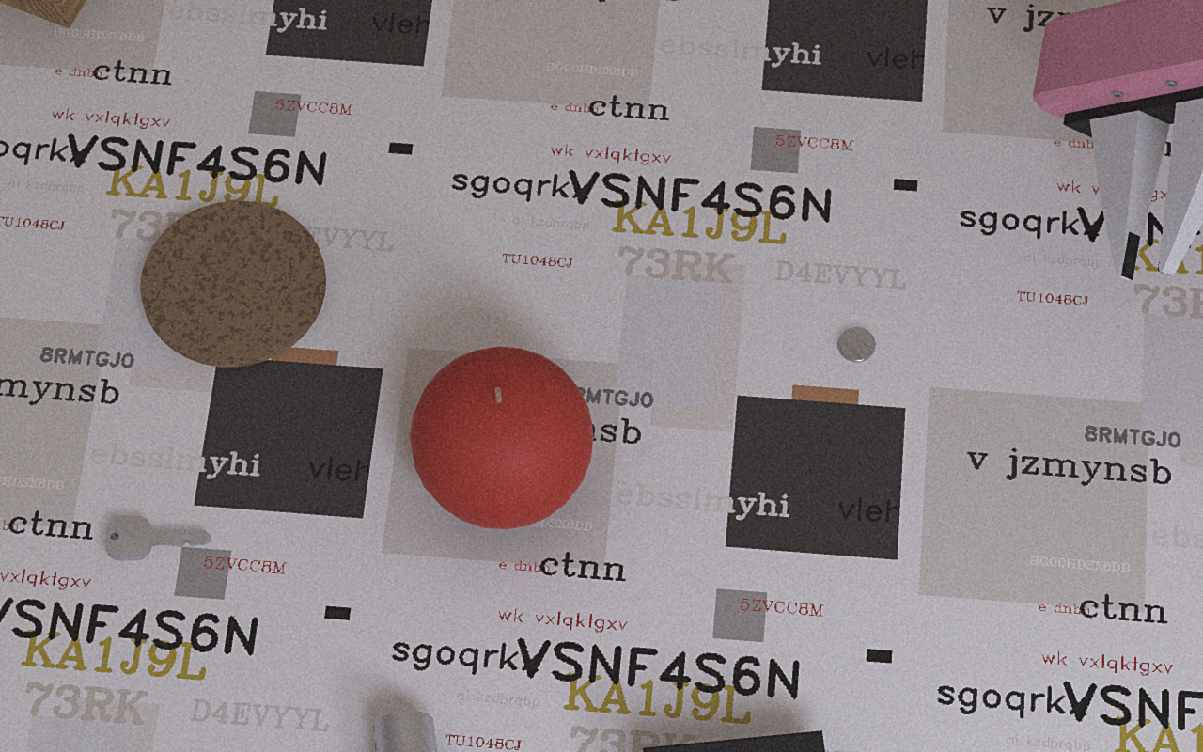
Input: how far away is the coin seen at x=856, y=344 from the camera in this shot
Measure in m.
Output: 1.58
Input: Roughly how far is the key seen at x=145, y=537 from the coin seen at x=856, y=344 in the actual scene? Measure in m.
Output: 0.35
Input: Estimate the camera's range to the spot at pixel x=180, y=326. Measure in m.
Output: 1.59
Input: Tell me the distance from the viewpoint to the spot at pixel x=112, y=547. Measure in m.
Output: 1.54
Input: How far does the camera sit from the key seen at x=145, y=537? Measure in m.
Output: 1.54
